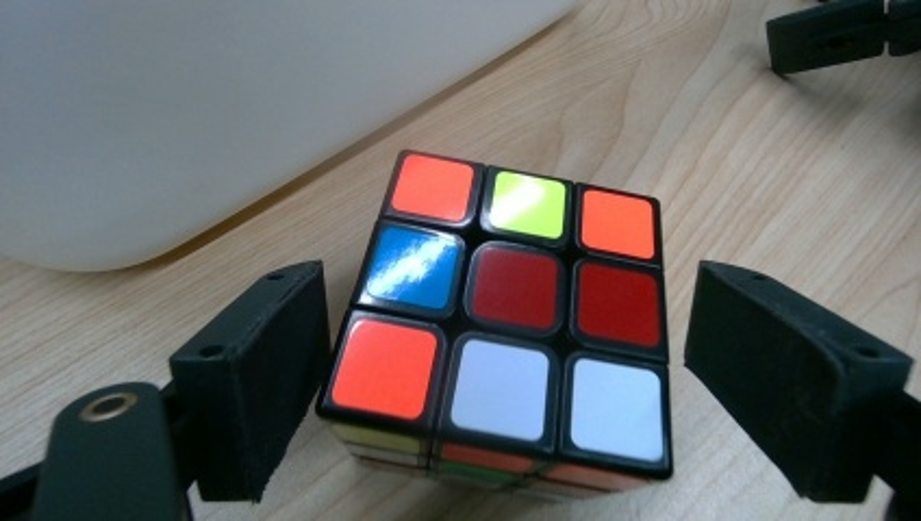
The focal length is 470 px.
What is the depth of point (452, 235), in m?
0.076
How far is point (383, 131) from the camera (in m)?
0.177
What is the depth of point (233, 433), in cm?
6.4
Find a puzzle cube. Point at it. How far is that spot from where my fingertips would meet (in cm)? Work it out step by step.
Where the fingertips would meet: at (501, 292), depth ≈ 11.4 cm
Puzzle cube: at (496, 389), depth ≈ 6.4 cm
Ahead = object depth − fingertip depth = 6.4 − 11.4 = -5.0 cm
Right of the fingertips ≈ -0.5 cm
Down from the fingertips ≈ 1.0 cm
Distance = √(ahead² + right² + down²) = √((-5.0)² + (-0.5)² + 1.0²) = 5.1 cm
